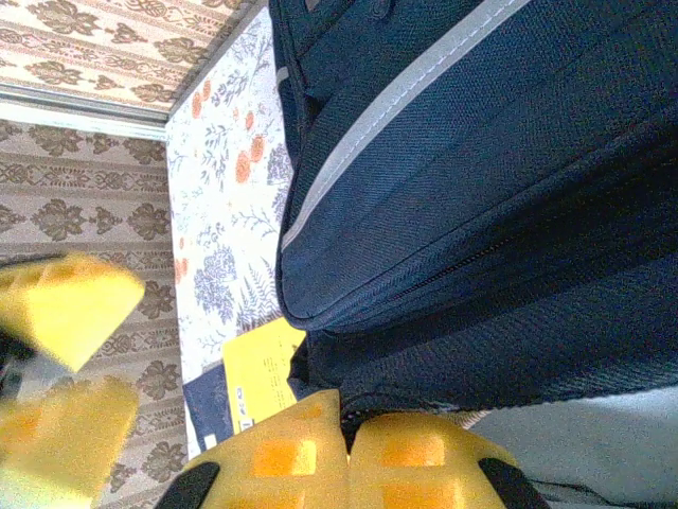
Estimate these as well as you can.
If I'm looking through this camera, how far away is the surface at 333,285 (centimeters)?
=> 18.2 cm.
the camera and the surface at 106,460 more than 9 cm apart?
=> Yes.
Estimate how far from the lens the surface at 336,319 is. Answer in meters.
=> 0.183 m.
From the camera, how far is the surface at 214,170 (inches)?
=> 21.7 in.
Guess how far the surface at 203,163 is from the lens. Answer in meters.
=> 0.580 m.
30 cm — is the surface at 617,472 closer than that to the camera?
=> Yes.
